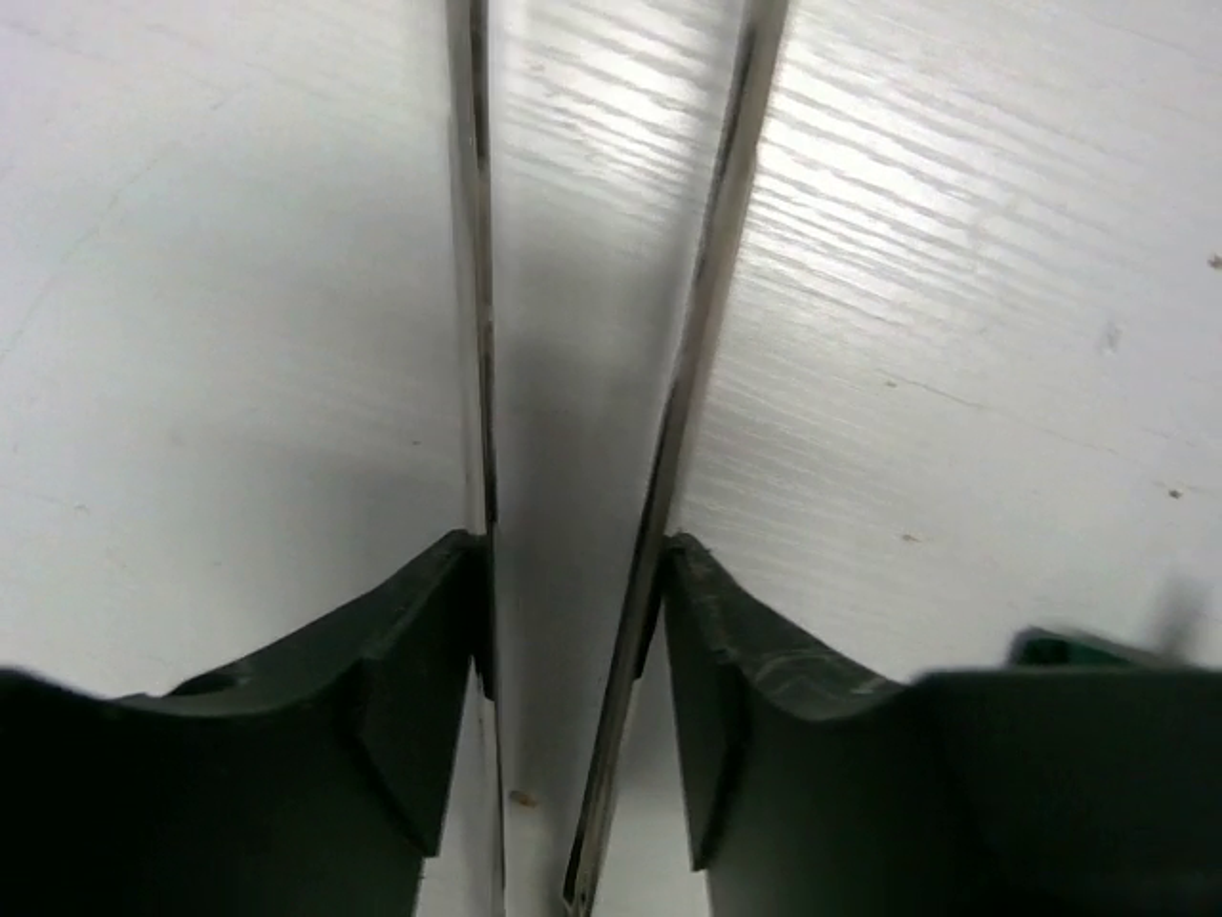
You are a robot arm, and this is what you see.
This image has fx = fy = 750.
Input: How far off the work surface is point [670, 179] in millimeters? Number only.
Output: 0
